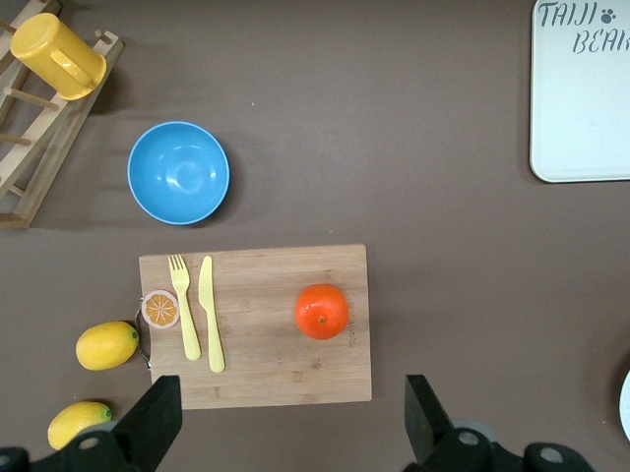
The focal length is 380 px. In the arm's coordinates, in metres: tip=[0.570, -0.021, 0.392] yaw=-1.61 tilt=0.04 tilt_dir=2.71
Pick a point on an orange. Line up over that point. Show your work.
Orange: pixel (322, 315)
Going straight down, the gripper lands at: (315, 248)
Gap right in the picture ≈ 0.008 m
Gap up in the picture ≈ -0.078 m
Picture right, in the arm's axes = (cos(yaw), sin(yaw)) = (cos(-1.61), sin(-1.61)) = (-0.039, -0.999)
Picture up, in the arm's axes = (-sin(yaw), cos(yaw)) = (0.999, -0.039)
Move = gap right · picture right + gap up · picture up = 0.008 · (-0.039, -0.999) + (-0.078) · (0.999, -0.039) = (-0.078, -0.005) m
Goal = tip + move = (0.570, -0.021) + (-0.078, -0.005) = (0.492, -0.026) m
Distance to move = √((-0.078)² + (-0.005)²) = 0.078 m
Lined up to begin with (within 0.02 m)? 0.078 ≥ 0.02, so no
